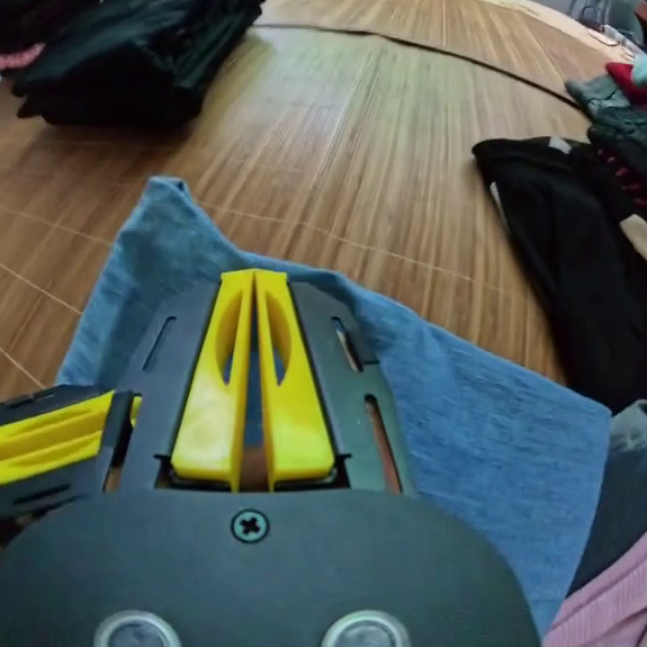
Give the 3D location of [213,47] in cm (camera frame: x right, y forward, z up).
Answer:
(-13.4, 31.0, 37.9)

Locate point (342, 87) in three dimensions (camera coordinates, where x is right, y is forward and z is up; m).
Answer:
(0.041, 0.364, 0.323)

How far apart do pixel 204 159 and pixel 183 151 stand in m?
0.035

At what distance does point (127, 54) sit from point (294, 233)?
29.3 cm

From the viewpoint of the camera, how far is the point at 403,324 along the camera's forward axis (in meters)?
0.215

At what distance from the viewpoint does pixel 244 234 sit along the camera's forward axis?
274 millimetres

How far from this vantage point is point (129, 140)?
0.321 metres

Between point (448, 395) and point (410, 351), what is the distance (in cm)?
4.0

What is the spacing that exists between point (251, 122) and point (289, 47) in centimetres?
23.7

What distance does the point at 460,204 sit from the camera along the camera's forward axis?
300mm

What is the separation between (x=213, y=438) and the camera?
0.214ft

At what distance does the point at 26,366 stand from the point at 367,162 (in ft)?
1.332

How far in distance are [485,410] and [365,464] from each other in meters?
0.172

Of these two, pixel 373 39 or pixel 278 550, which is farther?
pixel 373 39

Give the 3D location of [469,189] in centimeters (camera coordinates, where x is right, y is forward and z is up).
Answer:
(16.3, 30.8, 13.8)

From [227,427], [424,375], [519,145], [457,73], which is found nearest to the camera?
[227,427]

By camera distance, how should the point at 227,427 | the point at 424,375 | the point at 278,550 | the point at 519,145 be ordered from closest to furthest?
the point at 278,550
the point at 227,427
the point at 424,375
the point at 519,145

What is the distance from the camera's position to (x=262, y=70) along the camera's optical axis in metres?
0.380

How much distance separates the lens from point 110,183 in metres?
0.291

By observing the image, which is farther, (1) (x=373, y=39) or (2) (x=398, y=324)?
(1) (x=373, y=39)

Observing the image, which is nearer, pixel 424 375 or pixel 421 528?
pixel 421 528

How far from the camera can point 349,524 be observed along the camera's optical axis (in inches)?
2.01

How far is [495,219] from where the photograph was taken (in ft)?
0.970
